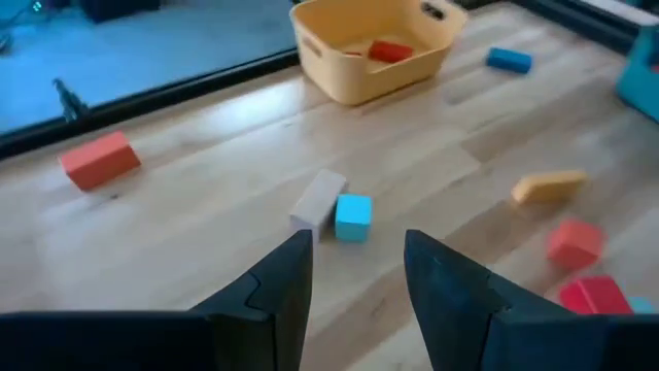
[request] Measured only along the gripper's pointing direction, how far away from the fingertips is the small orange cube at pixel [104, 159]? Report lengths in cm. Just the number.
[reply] 22.1
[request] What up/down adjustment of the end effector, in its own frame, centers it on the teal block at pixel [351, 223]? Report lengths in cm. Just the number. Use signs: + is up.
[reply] -7.1
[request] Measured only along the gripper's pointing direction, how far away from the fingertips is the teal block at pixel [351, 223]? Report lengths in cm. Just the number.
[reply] 16.4
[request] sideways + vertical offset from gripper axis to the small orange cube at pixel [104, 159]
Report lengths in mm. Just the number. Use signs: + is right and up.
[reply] -236, -29
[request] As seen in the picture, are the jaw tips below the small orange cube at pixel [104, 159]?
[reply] Yes.
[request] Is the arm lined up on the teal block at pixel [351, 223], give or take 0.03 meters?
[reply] No.
